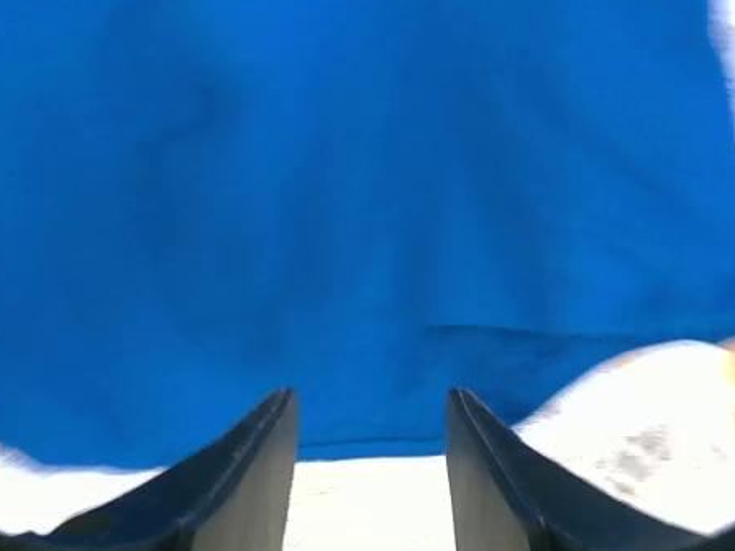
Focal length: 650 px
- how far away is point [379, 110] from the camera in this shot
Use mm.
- 249 mm.
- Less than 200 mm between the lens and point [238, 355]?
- No.
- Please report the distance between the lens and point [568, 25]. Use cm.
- 25.8 cm.
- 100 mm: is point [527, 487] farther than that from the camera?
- No.
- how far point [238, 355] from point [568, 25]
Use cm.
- 18.5 cm.
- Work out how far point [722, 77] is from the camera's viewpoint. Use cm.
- 28.4 cm.
